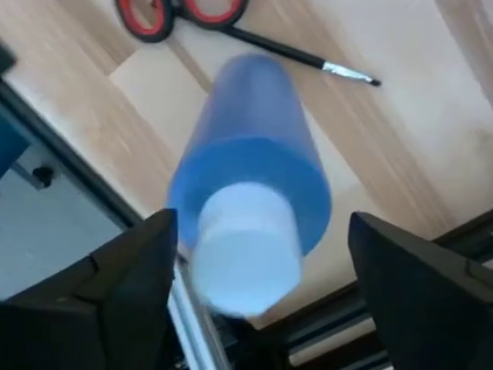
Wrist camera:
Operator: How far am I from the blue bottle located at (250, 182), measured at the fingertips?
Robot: Around 0.6 in, I'd say.
